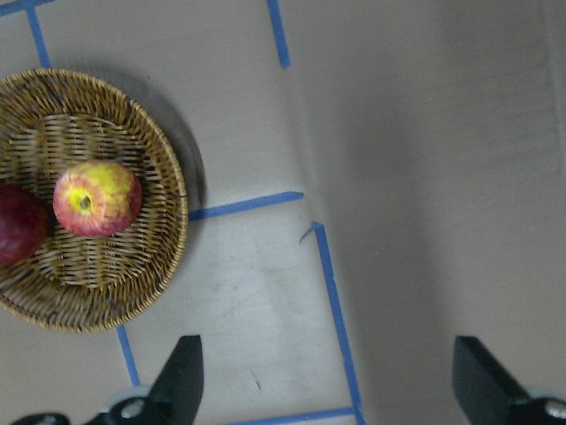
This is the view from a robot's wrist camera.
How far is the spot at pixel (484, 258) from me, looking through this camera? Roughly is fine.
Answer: around 41cm
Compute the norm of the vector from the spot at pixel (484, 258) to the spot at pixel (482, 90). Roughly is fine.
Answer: around 16cm
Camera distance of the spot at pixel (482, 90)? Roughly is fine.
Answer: around 38cm
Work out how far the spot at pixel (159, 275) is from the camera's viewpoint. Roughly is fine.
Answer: around 41cm
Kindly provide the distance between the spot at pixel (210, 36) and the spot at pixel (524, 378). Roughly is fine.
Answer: around 47cm
